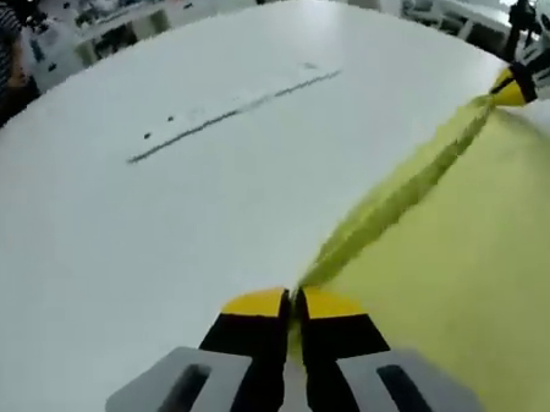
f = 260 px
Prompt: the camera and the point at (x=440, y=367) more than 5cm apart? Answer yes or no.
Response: yes

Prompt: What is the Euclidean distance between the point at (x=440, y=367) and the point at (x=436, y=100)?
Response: 28.8cm

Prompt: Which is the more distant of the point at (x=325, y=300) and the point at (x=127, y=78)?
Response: the point at (x=127, y=78)

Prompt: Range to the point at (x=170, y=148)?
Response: 23.8cm

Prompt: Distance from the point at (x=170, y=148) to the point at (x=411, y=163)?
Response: 22.0cm

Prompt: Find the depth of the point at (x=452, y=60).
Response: 34.0cm

